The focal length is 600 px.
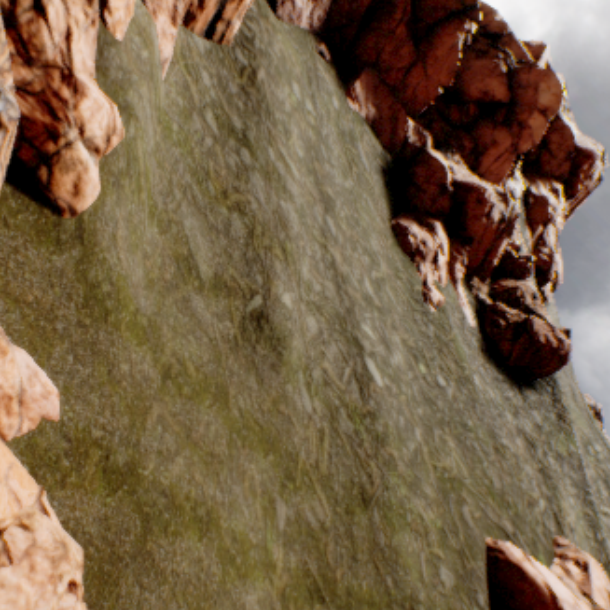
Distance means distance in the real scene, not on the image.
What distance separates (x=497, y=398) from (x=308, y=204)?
20.2 meters

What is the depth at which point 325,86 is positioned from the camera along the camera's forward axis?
114ft

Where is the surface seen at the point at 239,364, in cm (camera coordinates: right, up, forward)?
(-205, -181, 1785)

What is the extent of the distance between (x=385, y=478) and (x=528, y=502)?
1501 cm

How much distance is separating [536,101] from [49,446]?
52.0m

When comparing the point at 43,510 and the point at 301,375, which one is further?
the point at 301,375

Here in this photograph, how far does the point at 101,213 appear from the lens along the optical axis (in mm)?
12951

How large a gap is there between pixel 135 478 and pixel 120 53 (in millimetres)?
10419

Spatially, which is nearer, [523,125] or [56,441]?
[56,441]

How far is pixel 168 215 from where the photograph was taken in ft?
54.1

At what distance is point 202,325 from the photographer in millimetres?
16634

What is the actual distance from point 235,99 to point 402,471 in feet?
53.2

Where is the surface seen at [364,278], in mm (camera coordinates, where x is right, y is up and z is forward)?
(2672, 1223, 30244)

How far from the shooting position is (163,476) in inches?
517

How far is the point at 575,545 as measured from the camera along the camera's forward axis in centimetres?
3728

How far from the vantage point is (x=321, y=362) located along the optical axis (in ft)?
76.1

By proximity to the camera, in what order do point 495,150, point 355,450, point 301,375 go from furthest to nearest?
point 495,150
point 355,450
point 301,375

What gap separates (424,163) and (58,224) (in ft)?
112

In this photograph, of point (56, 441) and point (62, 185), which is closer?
point (56, 441)

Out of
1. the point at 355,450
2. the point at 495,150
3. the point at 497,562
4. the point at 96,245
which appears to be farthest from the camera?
the point at 495,150

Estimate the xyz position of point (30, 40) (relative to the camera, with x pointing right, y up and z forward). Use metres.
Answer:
(-5.60, 5.40, 11.59)

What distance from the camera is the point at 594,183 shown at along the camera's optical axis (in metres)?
72.8

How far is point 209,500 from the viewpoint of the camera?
47.6 ft
